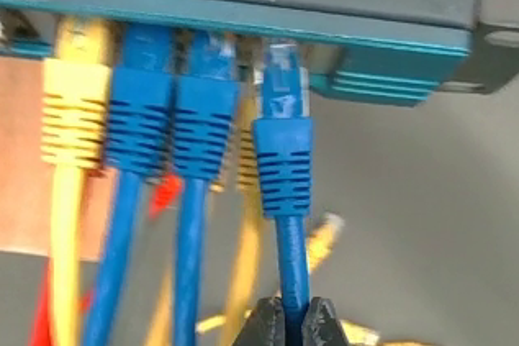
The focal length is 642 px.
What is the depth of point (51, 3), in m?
0.130
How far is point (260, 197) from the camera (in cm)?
14.3
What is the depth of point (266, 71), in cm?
14.4
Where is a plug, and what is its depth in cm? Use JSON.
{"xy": [283, 140], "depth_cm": 14.2}
